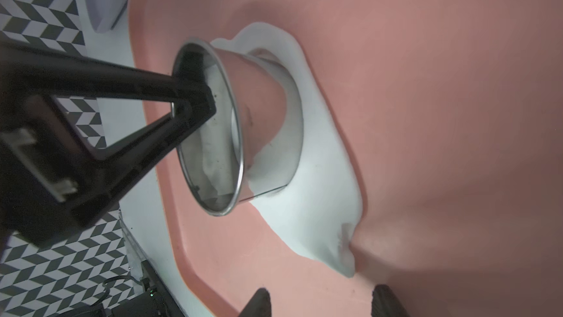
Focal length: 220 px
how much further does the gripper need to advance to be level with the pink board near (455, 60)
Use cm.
0.8
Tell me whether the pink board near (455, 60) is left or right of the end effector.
right
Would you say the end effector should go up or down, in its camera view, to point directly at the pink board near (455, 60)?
up
